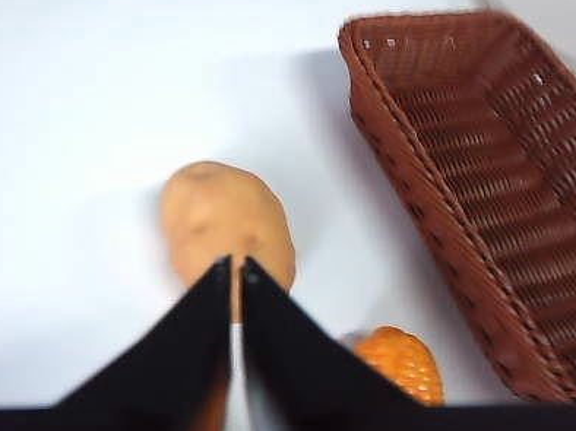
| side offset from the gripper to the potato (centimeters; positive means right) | -0.8 |
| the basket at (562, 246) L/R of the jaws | right |
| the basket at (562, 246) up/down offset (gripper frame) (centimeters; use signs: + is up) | -15.6 |
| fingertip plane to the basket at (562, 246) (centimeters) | 29.5 |
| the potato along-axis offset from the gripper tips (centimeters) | 18.5 |
